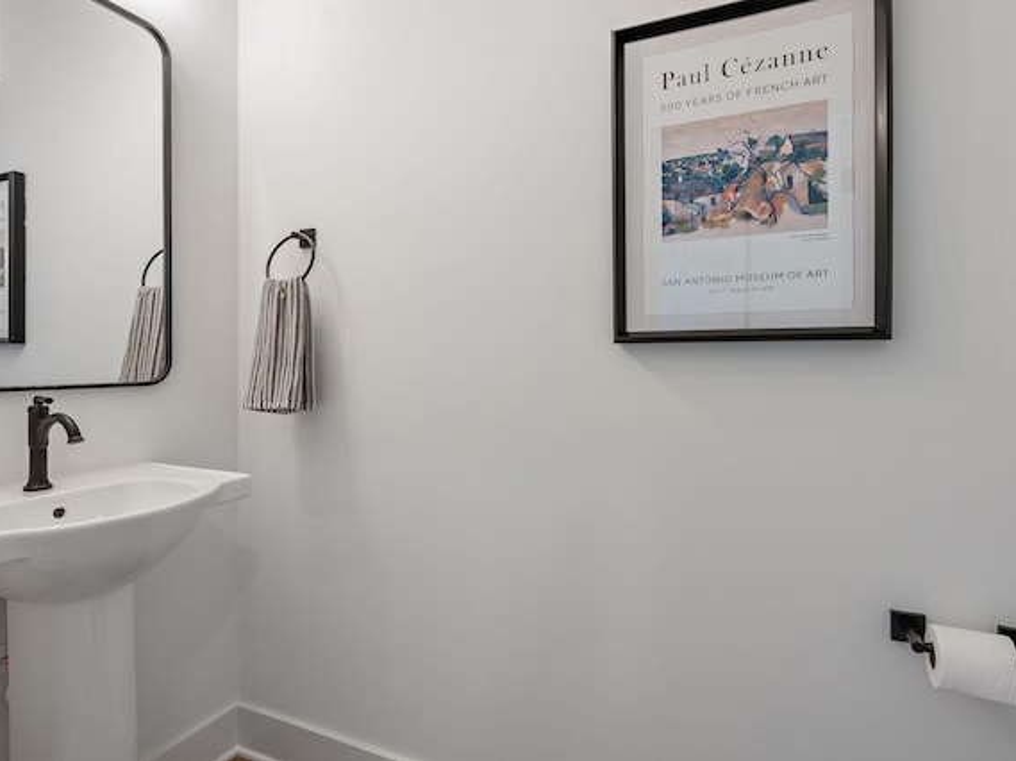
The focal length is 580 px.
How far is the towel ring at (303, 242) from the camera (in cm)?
163.6
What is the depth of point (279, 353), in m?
1.553
